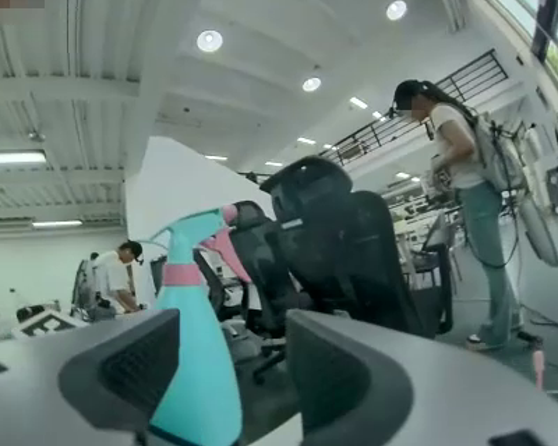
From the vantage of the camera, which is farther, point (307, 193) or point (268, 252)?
point (268, 252)

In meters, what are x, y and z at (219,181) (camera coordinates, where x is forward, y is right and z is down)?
(4.209, -1.218, -0.861)

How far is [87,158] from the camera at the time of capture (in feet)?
7.275

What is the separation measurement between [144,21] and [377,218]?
6.378 feet

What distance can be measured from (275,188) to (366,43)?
629.0cm

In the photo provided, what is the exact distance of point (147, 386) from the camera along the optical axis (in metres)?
0.070

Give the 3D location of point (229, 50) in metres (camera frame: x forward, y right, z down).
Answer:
(3.626, -0.901, -3.713)

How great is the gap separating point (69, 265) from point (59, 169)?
2.678m

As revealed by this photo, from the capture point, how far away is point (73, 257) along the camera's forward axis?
338.1 cm

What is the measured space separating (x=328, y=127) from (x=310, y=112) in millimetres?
871

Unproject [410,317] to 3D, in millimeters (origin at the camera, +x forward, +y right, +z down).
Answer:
(643, 441, 307)

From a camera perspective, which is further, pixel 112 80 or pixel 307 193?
pixel 112 80

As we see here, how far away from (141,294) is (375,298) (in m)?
2.898

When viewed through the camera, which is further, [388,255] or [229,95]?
[229,95]

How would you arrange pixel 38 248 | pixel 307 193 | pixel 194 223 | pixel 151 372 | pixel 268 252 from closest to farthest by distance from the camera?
pixel 151 372, pixel 194 223, pixel 307 193, pixel 268 252, pixel 38 248

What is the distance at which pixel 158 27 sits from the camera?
0.942m

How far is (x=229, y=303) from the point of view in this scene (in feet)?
5.517

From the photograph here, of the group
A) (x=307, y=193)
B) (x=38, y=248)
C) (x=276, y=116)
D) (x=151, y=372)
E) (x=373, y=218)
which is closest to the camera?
(x=151, y=372)

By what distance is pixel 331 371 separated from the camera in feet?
0.268

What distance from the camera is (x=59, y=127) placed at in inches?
57.46

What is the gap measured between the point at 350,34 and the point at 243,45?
103.01 inches

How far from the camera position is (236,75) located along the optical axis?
4.219m

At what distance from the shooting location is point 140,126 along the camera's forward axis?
1815 mm
